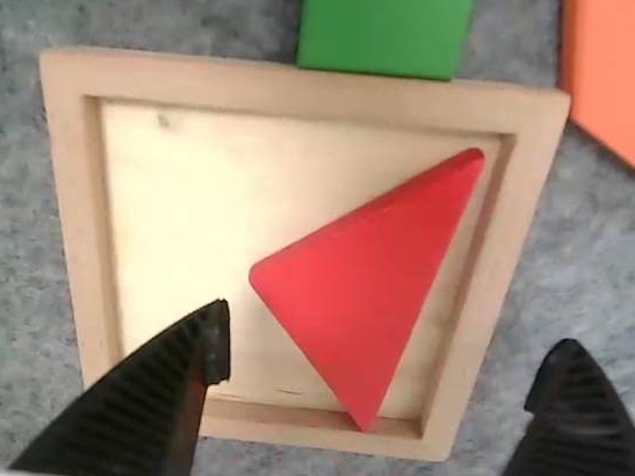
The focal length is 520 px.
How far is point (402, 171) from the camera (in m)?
0.135
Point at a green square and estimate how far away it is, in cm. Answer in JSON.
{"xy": [389, 9], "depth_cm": 11.2}
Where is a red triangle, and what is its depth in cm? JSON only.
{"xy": [367, 295], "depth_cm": 14.5}
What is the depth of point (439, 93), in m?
0.119
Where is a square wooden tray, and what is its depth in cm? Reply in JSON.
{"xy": [67, 225], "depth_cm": 14.2}
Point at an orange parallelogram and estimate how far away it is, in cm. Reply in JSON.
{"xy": [600, 50], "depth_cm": 11.3}
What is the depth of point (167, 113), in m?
0.132
